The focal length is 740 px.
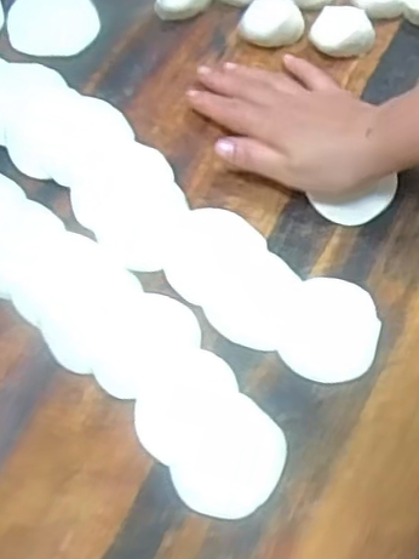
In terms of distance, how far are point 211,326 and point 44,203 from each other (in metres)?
0.151

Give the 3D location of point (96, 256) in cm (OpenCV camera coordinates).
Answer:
(-7.8, -1.7, 51.8)

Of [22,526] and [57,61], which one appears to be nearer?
[22,526]

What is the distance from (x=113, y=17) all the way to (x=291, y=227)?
0.762 feet

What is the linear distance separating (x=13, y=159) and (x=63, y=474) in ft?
0.745

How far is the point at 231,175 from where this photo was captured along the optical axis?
539mm

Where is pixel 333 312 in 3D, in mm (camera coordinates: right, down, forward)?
(83, 22, 496)

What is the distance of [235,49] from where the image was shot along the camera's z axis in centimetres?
57.0

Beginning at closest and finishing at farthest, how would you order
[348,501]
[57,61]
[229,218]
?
[348,501], [229,218], [57,61]

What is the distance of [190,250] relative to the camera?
0.515 metres

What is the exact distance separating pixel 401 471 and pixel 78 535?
0.200 meters

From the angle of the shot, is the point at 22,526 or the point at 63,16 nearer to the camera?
the point at 22,526

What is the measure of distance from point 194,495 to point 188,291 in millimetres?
129

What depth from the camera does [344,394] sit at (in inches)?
19.03

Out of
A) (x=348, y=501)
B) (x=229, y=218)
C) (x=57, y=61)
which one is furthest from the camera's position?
(x=57, y=61)

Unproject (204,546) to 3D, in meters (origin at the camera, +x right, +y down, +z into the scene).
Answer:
(-0.003, 0.157, 0.461)

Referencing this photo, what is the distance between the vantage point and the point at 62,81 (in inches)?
22.19

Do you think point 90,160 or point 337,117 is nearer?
point 337,117

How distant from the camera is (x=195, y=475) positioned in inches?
18.54

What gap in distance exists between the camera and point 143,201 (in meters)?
0.524

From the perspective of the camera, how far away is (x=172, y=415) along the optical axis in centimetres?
48.2

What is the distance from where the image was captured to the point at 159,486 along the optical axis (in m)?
0.470
